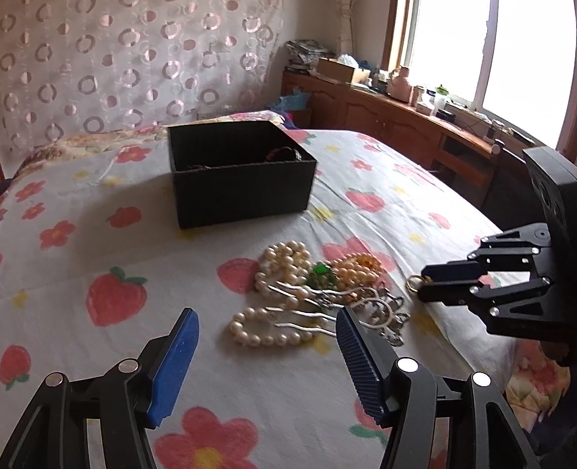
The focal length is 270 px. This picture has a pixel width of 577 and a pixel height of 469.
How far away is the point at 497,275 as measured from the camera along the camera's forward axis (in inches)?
9.55

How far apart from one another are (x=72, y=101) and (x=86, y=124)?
8.86 inches

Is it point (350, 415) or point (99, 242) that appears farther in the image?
point (99, 242)

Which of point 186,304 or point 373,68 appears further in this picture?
point 373,68

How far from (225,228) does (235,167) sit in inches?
2.27

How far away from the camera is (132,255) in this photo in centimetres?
19.4

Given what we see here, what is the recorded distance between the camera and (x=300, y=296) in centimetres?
17.9

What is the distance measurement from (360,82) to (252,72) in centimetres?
87.3

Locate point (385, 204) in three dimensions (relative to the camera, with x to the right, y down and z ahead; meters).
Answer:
(0.118, -0.037, 0.314)

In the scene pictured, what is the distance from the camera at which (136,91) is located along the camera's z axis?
154.5 cm

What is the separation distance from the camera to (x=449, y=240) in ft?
0.914

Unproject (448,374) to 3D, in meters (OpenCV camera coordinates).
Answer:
(0.115, 0.096, 0.148)

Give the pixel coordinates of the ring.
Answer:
(415, 283)

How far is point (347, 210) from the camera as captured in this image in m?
0.288

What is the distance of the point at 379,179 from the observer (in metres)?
0.371

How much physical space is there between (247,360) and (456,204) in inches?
14.84

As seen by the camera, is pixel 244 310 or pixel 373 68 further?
pixel 373 68

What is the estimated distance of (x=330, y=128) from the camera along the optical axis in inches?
72.43
